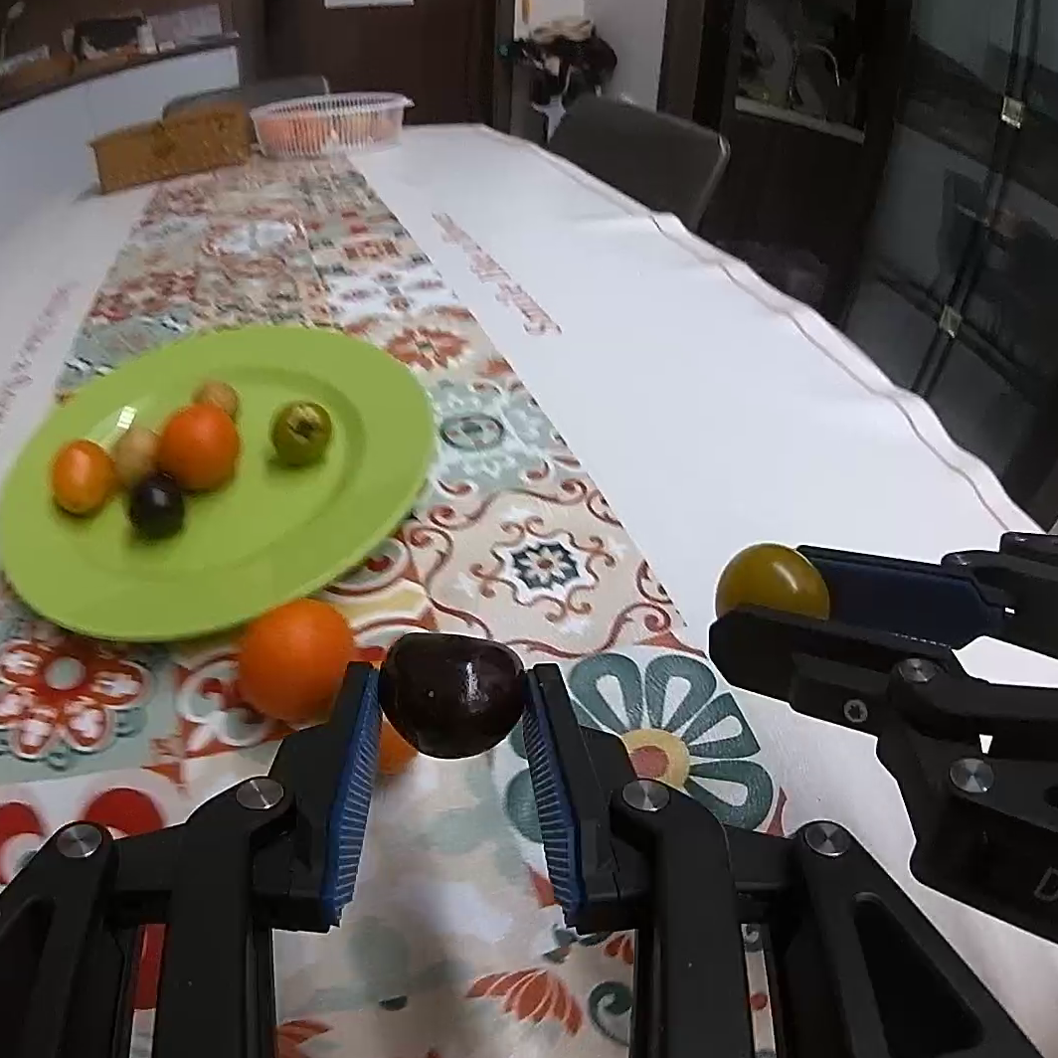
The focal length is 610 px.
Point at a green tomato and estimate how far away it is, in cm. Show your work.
Pixel: (300, 431)
Opposite edges: (301, 401), (301, 465)
Size in the image = 465 - 401 = 64 px
Physical size ≈ 2.9 cm
Distance from the camera = focal length × physical size / size in the image = 610 × 2.9 / 64 = 27.6 cm
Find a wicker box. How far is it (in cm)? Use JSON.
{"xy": [201, 139], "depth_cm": 74.9}
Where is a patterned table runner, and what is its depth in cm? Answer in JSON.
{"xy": [449, 1014], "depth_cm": 12.9}
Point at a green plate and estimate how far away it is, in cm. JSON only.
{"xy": [257, 543], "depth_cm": 24.2}
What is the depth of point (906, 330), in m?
1.054
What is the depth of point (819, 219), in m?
1.875
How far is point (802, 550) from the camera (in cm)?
14.0
